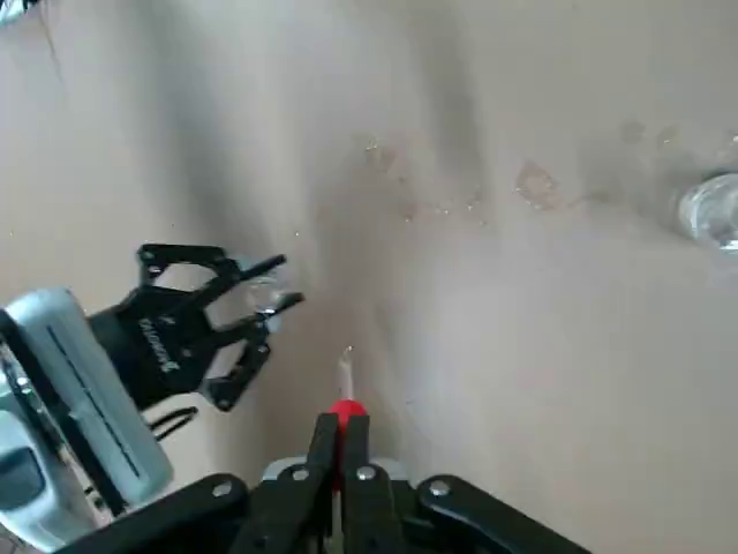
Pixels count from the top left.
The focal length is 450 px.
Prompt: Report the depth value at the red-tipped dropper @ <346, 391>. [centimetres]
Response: 51.1 cm

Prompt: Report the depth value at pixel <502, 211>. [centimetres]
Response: 39.8 cm

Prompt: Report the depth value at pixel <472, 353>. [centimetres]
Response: 44.3 cm

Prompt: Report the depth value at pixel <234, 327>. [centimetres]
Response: 34.1 cm

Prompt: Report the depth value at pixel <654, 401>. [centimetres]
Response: 38.9 cm

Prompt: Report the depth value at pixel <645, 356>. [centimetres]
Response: 38.3 cm

